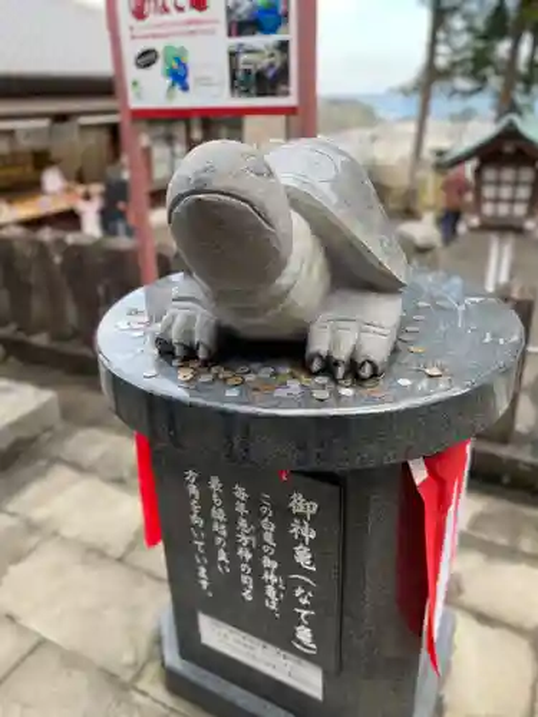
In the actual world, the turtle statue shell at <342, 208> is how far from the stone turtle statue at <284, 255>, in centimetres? 17.7 cm
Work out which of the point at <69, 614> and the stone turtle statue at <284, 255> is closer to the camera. the stone turtle statue at <284, 255>
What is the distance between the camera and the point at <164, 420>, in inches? 53.7 in
